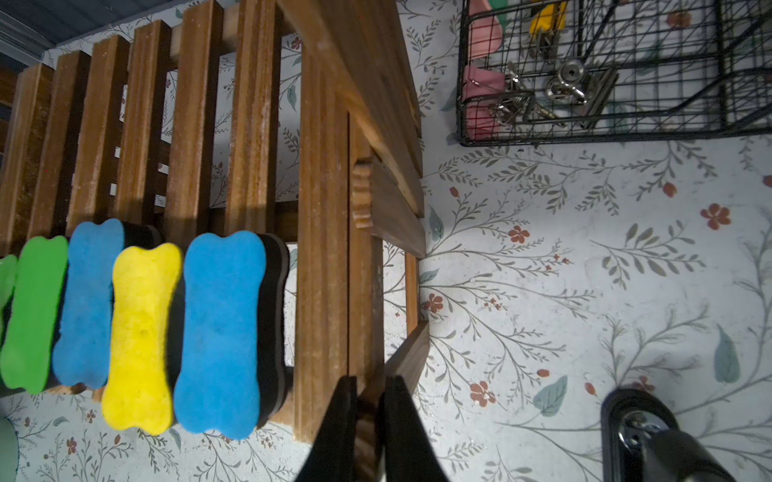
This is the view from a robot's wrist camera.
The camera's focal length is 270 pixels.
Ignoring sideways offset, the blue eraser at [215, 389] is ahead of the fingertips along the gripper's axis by 1.0 centimeters.
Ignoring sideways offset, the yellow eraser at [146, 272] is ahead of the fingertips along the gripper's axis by 4.4 centimeters.
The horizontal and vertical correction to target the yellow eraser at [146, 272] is 10.8 centimeters left and 1.6 centimeters up.
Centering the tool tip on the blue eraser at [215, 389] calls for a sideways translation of 6.5 centimeters left.
